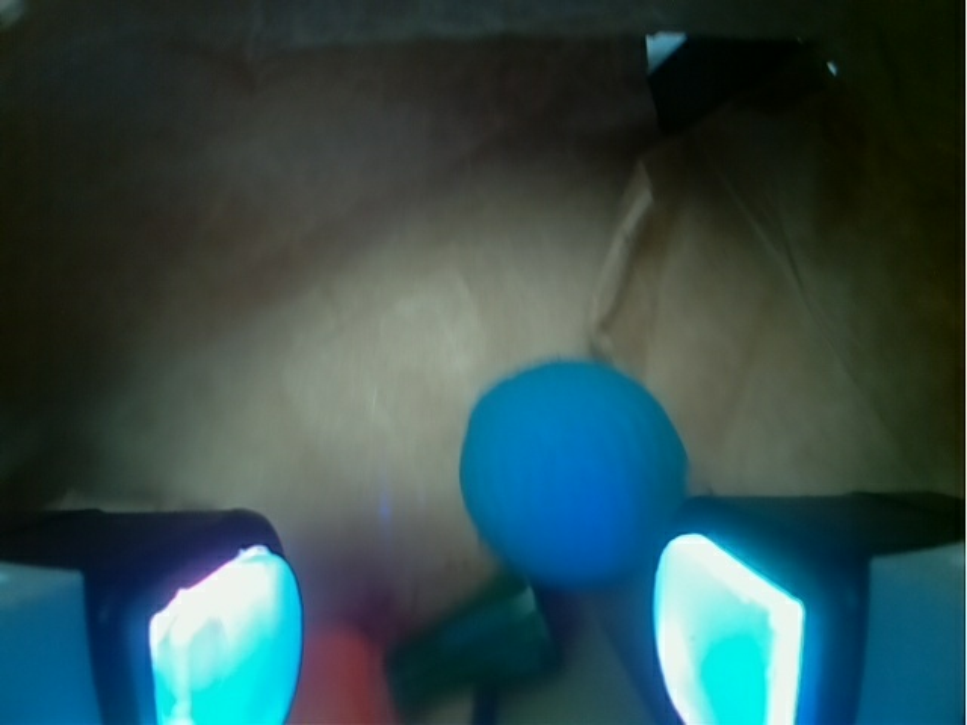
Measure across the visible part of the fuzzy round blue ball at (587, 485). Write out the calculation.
Actual span ≈ 3.6 cm
Edges: (479, 402), (648, 532)
Span in pixels = √((648 - 479)² + (532 - 402)²) = 213 px
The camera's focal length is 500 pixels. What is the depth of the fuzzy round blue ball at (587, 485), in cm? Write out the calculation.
Distance = focal length · actual span / span in pixels = 500 · 3.6 / 213 = 8.5 cm
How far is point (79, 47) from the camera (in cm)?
6.8
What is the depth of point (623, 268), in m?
0.110
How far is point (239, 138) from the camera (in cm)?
9.5
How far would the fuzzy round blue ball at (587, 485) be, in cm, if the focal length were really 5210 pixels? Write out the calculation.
Distance = focal length · actual span / span in pixels = 5210 · 3.6 / 213 = 88.1 cm
